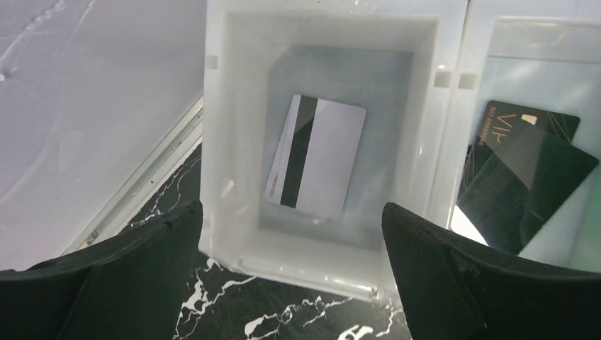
Operator: Tell me how wide the card located at 312,169 is. Use a full sentence.
Robot: To fit around the card located at 312,169, the fingers should spread 5.7 cm.
Operator: Tell me the actual length of the card located at 312,169. Use a full sentence.
Robot: The real-world length of the card located at 312,169 comes to approximately 8.6 cm.
Operator: What's the distance to the card located at 312,169 from the camera position? Use a full sentence.
Robot: In camera coordinates, the card located at 312,169 has a depth of 23.1 cm.
